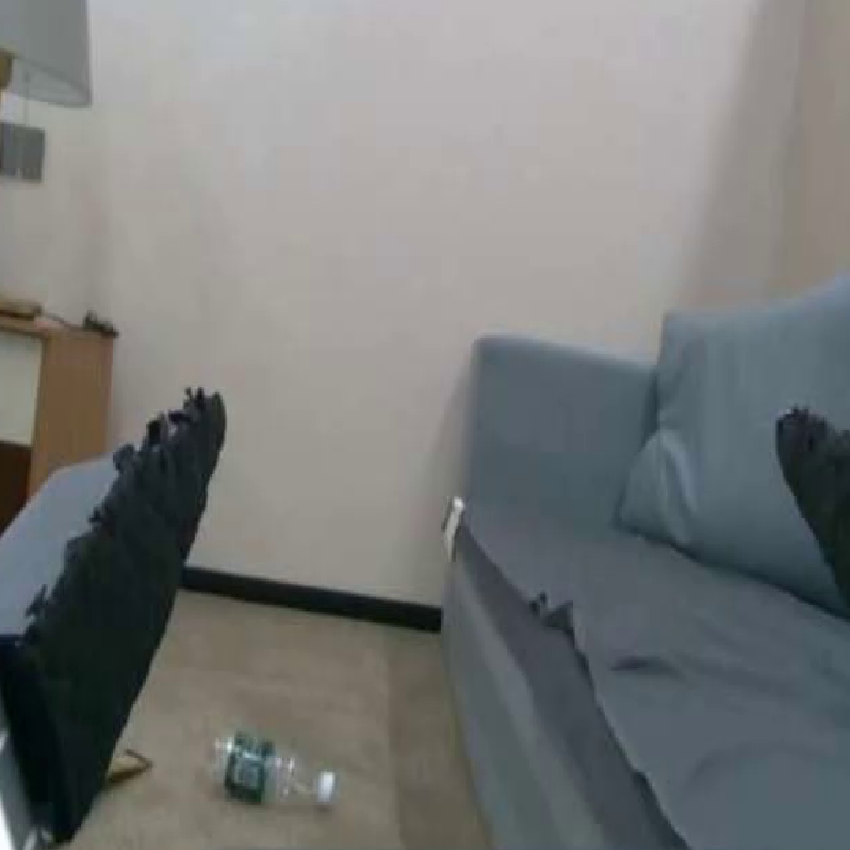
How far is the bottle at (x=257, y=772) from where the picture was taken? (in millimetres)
Approximately 931 mm.
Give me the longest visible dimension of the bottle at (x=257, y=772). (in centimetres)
It's 17.2 cm long.
